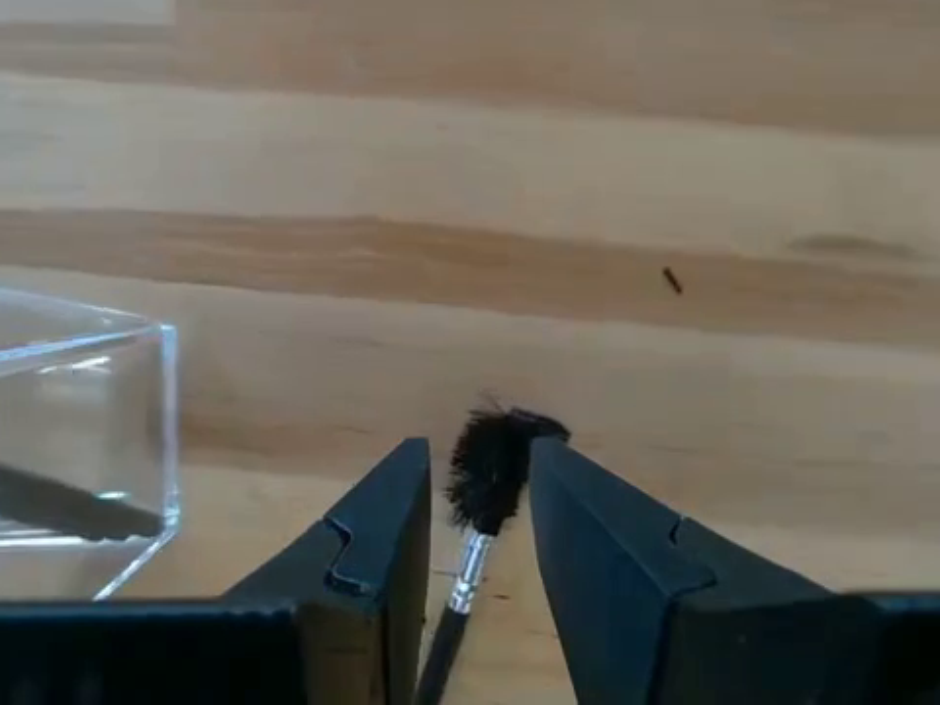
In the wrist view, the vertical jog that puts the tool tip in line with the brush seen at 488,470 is 21 mm down.
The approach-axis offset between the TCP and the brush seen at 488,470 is 32 mm.
